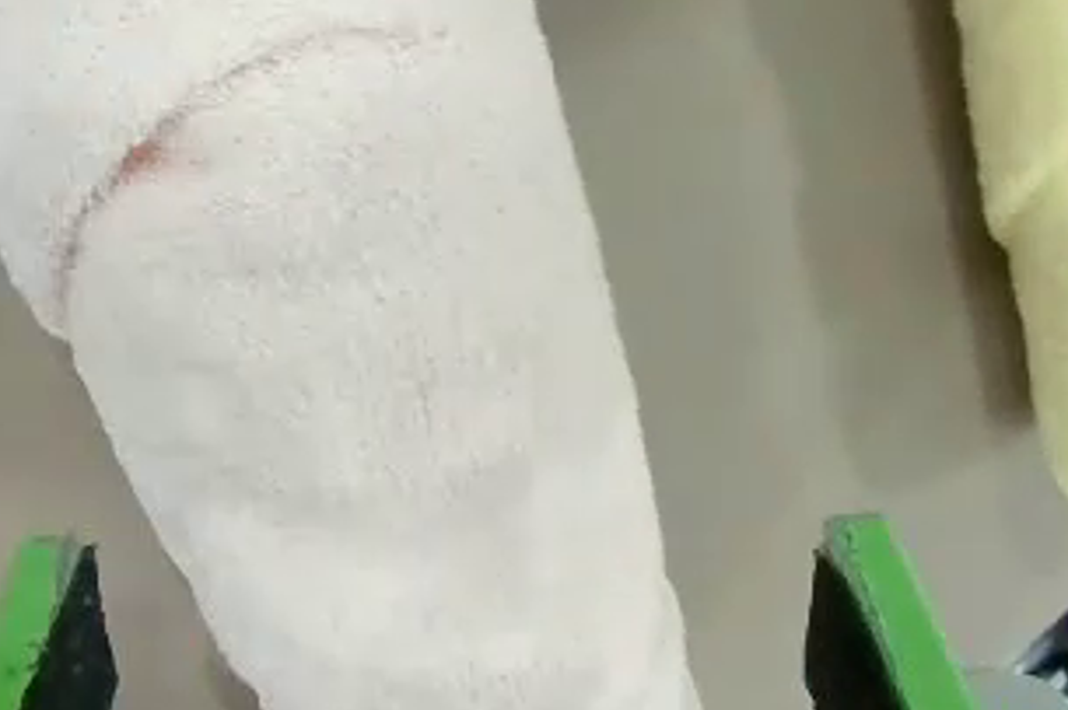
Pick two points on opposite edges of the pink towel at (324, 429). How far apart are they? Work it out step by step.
Real span ≈ 6.7 cm
Edge pixels: (134, 491), (617, 336)
Span in the image = √((617 - 134)² + (491 - 336)²) = 507 px
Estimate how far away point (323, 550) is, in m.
0.15
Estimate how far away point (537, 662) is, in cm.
16.8
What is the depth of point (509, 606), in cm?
16.3
